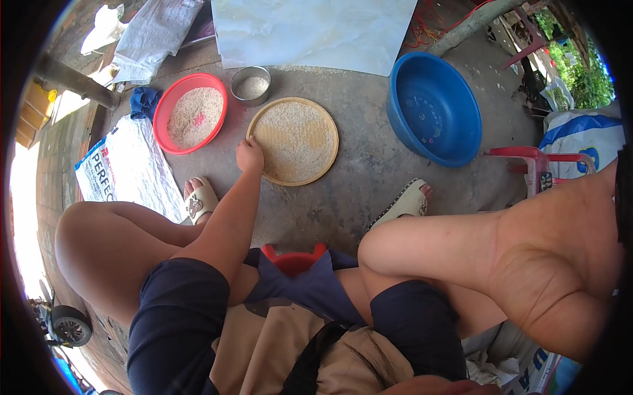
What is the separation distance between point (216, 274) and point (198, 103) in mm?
574

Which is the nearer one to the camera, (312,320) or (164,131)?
(312,320)

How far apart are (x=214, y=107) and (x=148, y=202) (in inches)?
14.83

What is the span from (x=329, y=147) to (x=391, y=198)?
10.43 inches

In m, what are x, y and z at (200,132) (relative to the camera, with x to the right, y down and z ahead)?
(-0.377, -0.200, 0.530)

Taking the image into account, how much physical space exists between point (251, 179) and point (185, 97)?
0.426m

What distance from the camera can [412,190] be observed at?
0.576m

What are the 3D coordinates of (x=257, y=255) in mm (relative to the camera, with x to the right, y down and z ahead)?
(-136, 128, 409)

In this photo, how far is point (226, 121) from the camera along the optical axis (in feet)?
1.826

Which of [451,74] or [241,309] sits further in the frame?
[451,74]

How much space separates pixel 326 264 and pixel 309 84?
1.777 ft

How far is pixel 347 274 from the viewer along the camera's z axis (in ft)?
1.200

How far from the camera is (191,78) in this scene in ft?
1.490

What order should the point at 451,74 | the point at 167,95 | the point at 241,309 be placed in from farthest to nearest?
the point at 451,74 > the point at 167,95 > the point at 241,309

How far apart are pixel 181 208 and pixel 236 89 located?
0.412 metres

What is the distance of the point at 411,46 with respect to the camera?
626mm

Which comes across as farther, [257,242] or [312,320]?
[257,242]

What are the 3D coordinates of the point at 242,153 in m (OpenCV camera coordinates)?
(-0.204, -0.110, 0.493)

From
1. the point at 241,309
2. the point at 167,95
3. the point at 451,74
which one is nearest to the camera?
the point at 241,309

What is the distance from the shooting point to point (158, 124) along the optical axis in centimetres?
45.1

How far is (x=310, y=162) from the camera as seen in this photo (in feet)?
1.942

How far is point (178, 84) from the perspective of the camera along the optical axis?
446mm

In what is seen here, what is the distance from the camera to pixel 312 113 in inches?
23.14
